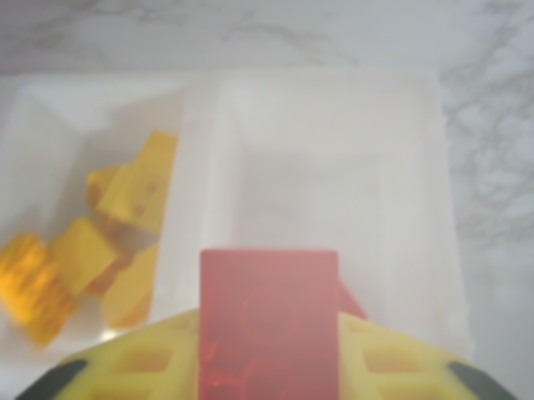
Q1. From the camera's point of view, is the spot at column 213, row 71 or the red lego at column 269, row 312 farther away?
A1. spot at column 213, row 71

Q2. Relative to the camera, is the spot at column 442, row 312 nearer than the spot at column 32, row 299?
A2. Yes

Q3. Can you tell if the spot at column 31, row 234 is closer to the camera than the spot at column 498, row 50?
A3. Yes

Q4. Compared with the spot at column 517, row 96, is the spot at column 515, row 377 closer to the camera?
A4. Yes

